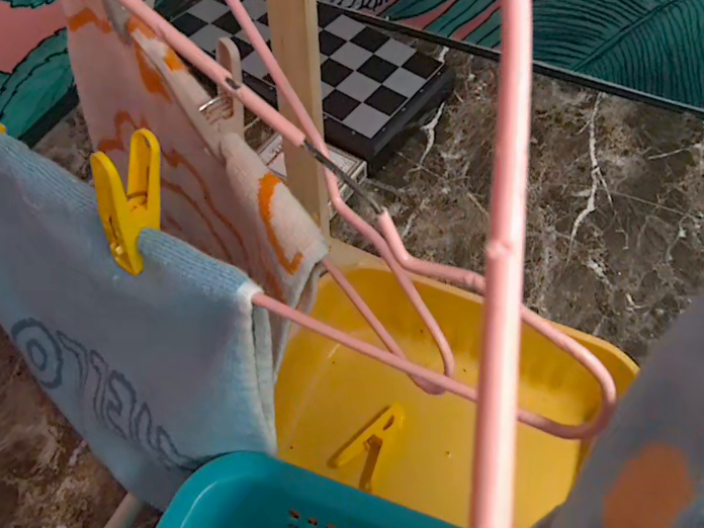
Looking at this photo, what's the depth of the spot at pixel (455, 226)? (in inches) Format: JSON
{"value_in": 23.5}
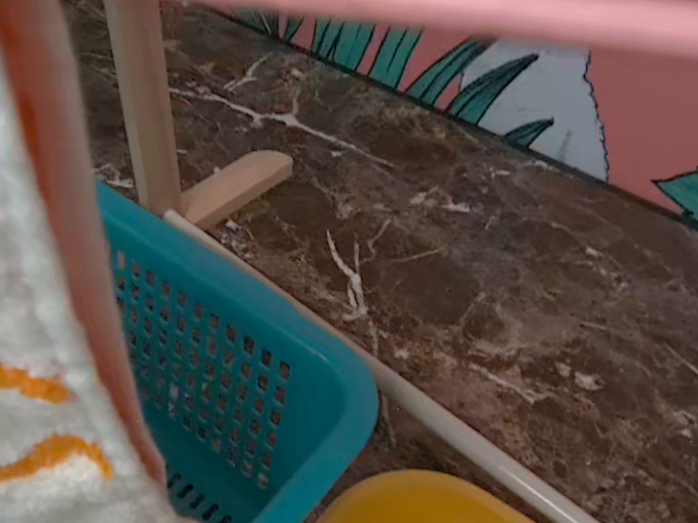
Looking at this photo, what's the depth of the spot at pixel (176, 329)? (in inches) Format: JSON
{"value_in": 13.1}
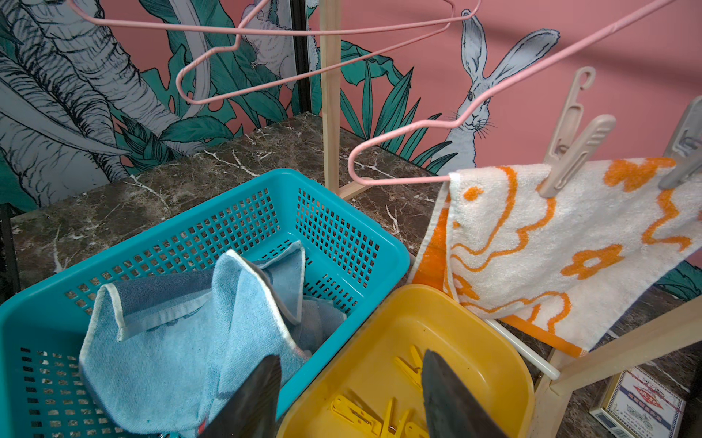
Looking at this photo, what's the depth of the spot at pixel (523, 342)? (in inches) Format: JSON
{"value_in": 13.3}
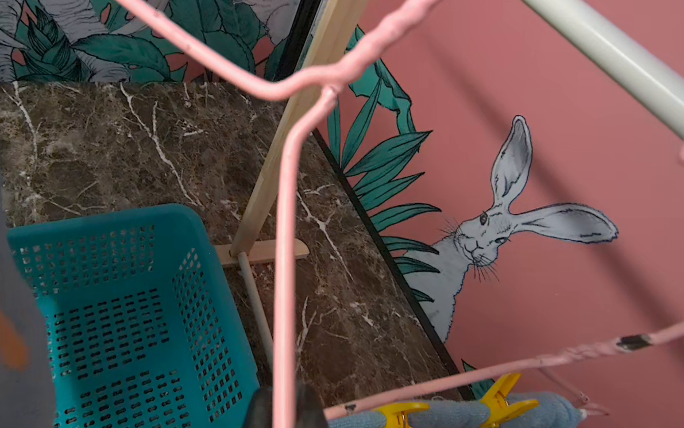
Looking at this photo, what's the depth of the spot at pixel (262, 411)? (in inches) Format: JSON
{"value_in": 3.3}
